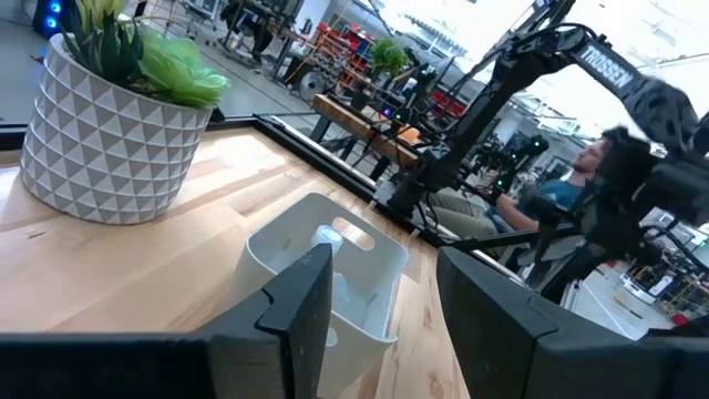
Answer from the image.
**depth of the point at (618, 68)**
about 19.1 inches

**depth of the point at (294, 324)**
about 2.6 inches

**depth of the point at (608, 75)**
about 19.4 inches

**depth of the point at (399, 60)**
about 80.4 inches

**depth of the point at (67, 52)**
about 10.8 inches

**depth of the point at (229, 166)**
about 21.7 inches

